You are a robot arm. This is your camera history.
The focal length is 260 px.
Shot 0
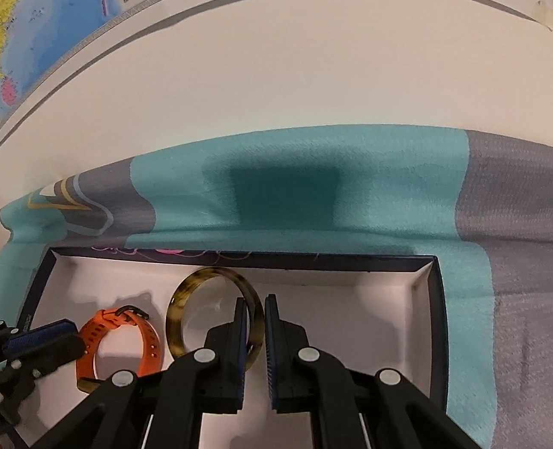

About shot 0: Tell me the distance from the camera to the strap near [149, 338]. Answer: 13.0 centimeters
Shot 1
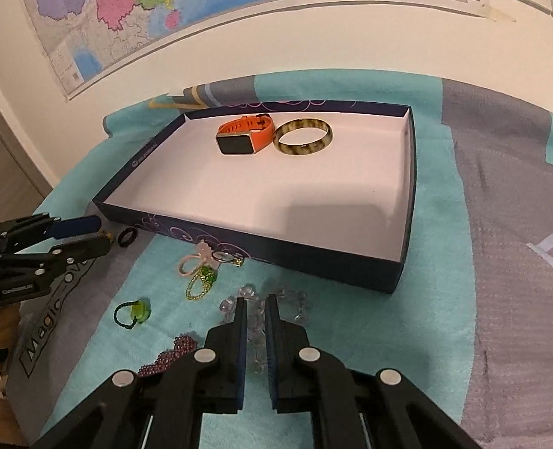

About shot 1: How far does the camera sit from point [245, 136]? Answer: 25.3 centimeters
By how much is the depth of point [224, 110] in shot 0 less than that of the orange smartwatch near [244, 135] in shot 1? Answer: 8.9 centimeters
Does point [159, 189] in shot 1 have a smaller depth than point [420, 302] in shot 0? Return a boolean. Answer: False
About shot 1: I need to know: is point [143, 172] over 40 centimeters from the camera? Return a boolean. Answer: False
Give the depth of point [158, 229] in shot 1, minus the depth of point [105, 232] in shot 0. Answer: -3.5 centimeters
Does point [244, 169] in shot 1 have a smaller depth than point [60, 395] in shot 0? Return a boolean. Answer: False
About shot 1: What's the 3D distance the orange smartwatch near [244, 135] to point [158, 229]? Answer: 12.3 centimeters
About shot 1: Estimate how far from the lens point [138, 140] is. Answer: 40.8 centimeters
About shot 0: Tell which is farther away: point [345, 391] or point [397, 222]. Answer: Point [397, 222]
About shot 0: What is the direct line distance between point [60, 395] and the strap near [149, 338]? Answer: 11.5 centimeters
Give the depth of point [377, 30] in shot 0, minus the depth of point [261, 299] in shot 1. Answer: -5.0 centimeters
